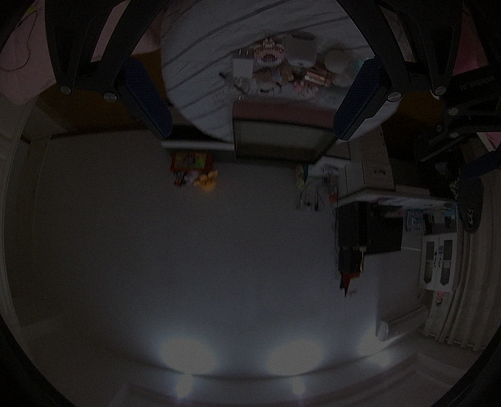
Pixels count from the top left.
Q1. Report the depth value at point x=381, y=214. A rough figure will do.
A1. About 1.6 meters.

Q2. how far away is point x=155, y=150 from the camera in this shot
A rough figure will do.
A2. About 1.6 meters.

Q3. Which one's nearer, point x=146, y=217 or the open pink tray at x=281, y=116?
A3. The open pink tray at x=281, y=116.

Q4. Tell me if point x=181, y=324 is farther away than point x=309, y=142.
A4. Yes.

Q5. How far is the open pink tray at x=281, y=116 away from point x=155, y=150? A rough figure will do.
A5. About 1.6 meters.

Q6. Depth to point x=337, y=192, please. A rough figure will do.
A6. About 1.5 meters.

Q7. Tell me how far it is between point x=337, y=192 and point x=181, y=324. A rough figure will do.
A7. About 1.8 meters.

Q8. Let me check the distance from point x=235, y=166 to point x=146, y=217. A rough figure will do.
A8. About 0.9 meters.

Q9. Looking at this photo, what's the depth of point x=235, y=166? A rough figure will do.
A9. About 1.6 meters.

